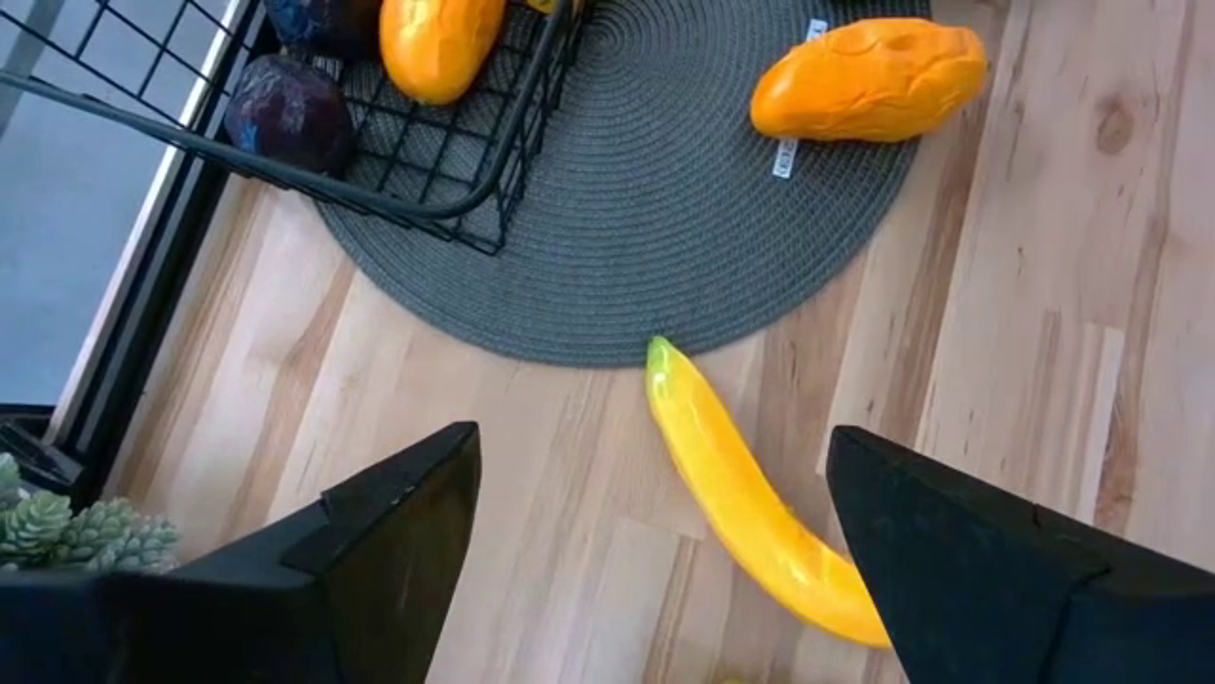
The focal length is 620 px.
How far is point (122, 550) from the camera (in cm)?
25.3
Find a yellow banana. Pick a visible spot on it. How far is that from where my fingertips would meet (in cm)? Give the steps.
Where the fingertips would meet: at (668, 455), depth ≈ 11.0 cm
Yellow banana: at (750, 504), depth ≈ 27.9 cm
Forward = object depth - fingertip depth = 27.9 - 11.0 = 16.9 cm
Right of the fingertips ≈ 5.3 cm
Down from the fingertips ≈ 5.2 cm
Total distance = √(forward² + right² + down²) = √(16.9² + 5.3² + 5.2²) = 18.5 cm
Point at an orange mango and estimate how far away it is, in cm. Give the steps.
Pixel: (870, 80)
Edge pixels: (758, 79), (984, 79)
Span in pixels = 984 - 758 = 226 px
Physical span ≈ 10.7 cm
Distance from the camera = focal length · physical span / span in pixels = 620 · 10.7 / 226 = 29.4 cm
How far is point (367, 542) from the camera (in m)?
0.065
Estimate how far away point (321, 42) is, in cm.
32.5
